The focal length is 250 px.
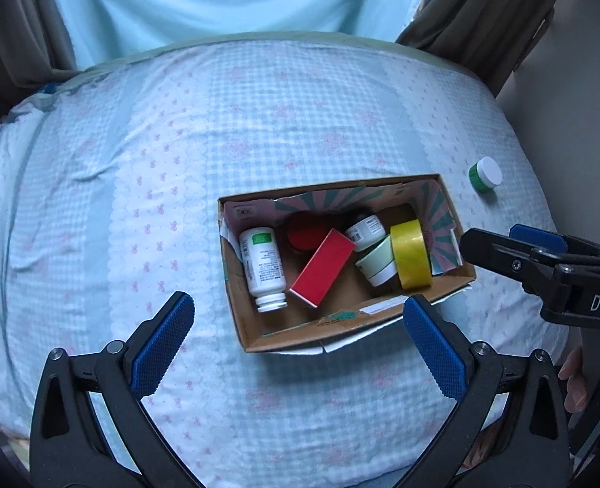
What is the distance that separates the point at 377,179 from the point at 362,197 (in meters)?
0.036

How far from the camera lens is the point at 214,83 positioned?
0.443 metres

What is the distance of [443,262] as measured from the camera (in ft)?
1.150

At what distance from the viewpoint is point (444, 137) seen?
0.507 metres

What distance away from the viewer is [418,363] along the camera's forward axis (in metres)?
0.360

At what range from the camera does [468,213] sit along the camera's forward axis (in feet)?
1.504

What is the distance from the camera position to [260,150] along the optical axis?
0.419 meters

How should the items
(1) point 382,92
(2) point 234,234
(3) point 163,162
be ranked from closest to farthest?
(2) point 234,234
(3) point 163,162
(1) point 382,92

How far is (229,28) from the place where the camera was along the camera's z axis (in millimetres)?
578

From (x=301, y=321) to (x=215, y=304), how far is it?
13.0cm

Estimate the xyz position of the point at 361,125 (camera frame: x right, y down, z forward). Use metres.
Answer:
(0.128, -0.246, 0.467)

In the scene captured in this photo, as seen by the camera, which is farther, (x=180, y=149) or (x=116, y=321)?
(x=180, y=149)

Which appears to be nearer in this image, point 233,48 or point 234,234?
point 234,234

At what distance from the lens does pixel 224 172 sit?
0.401 m

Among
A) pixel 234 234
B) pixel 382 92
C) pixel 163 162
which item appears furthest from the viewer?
pixel 382 92

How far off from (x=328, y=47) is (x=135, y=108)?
1.694ft

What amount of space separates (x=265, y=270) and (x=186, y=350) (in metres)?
0.181

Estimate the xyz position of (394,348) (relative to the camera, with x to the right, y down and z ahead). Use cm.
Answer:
(15.5, 17.4, 36.6)

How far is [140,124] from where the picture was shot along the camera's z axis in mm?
404

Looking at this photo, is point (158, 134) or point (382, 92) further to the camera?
point (382, 92)

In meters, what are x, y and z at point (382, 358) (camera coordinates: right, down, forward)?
(0.133, 0.188, 0.359)

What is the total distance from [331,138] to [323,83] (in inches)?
6.28

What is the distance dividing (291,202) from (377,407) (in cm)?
35.0
